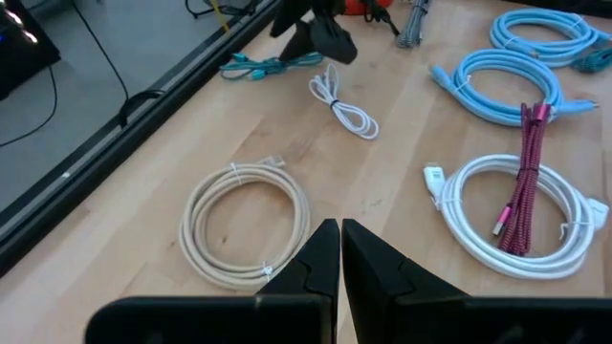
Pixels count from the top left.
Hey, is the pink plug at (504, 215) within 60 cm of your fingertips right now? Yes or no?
yes
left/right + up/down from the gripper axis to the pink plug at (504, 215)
17.3 cm to the right / 7.8 cm down
